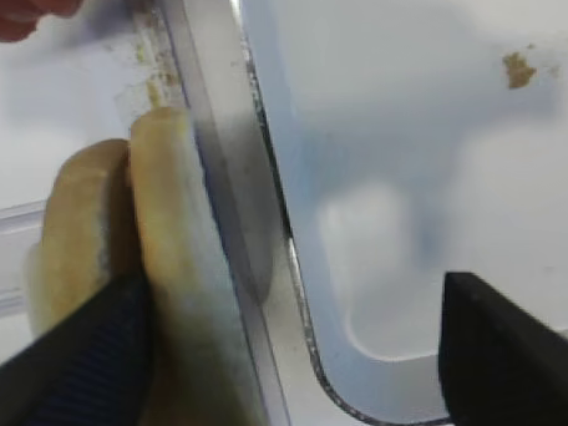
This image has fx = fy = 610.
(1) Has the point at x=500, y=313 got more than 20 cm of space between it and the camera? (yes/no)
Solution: no
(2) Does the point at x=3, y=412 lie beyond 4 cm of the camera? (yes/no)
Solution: yes
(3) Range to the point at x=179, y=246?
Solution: around 11.6 cm
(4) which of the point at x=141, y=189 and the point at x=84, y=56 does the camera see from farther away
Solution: the point at x=84, y=56
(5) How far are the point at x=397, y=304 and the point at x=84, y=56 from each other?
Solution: around 13.4 cm
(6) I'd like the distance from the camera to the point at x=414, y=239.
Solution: around 20.8 cm
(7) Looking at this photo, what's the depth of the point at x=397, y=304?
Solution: around 21.4 cm
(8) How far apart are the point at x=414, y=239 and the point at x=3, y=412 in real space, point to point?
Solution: around 15.6 cm
